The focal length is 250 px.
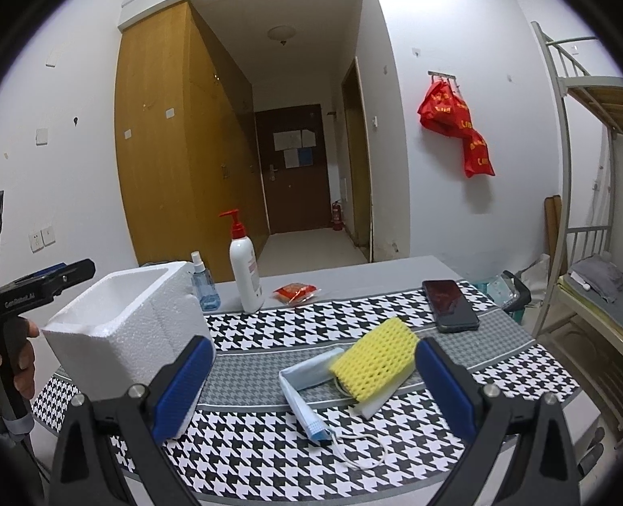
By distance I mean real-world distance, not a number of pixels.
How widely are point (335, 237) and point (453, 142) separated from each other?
8.033 feet

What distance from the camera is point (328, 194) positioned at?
12.775 feet

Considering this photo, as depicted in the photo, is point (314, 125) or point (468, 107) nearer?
point (468, 107)

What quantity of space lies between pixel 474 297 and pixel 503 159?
57.77 inches

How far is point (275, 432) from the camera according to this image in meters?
0.218

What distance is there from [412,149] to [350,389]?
132.8cm

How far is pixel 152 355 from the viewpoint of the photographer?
7.74 inches

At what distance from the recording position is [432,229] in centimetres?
136.8

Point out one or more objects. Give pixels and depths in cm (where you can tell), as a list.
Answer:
- yellow sponge (373, 362): 25.5 cm
- red-pump lotion bottle (244, 271): 44.1 cm
- black phone (450, 305): 38.3 cm
- bunk bed (587, 235)
- light blue face mask (294, 397): 22.1 cm
- red packet (297, 293): 47.4 cm

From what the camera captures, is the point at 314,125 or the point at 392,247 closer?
the point at 392,247

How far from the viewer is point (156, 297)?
0.226 m

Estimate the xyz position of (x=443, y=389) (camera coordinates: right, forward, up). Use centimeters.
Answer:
(5.0, 7.3, -5.1)

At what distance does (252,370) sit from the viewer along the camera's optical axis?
0.319 meters

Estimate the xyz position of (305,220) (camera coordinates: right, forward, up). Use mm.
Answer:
(-102, 4015, 529)

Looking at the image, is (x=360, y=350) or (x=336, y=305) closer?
(x=360, y=350)

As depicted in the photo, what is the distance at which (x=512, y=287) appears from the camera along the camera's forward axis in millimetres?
1220

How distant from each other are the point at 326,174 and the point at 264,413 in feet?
12.587

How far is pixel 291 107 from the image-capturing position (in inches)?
134.44
